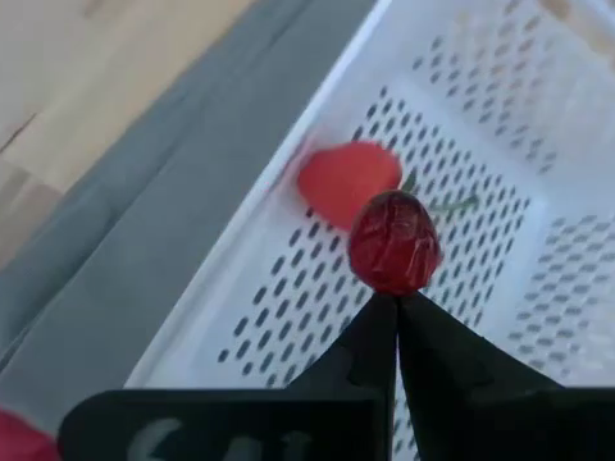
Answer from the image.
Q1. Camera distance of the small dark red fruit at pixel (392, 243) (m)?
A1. 0.092 m

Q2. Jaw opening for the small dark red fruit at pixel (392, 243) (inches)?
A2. 0.9 in

